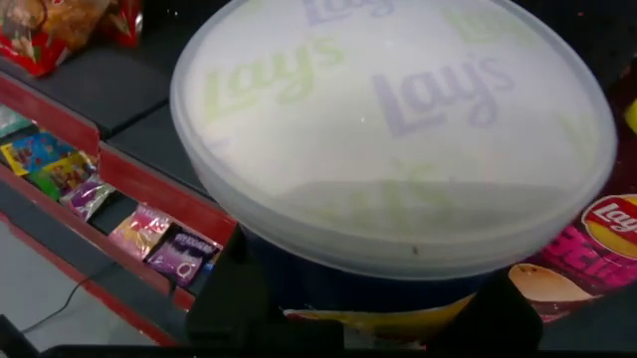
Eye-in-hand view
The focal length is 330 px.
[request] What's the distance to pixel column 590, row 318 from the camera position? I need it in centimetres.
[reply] Approx. 30.5 cm
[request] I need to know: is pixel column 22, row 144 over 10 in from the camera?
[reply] Yep
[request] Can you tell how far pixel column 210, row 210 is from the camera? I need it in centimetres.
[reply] Approx. 33.5 cm
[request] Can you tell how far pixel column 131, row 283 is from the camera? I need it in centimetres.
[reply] Approx. 105.2 cm
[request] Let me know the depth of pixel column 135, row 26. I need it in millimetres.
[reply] Approx. 541 mm
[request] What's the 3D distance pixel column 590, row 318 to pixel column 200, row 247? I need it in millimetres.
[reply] Approx. 668 mm
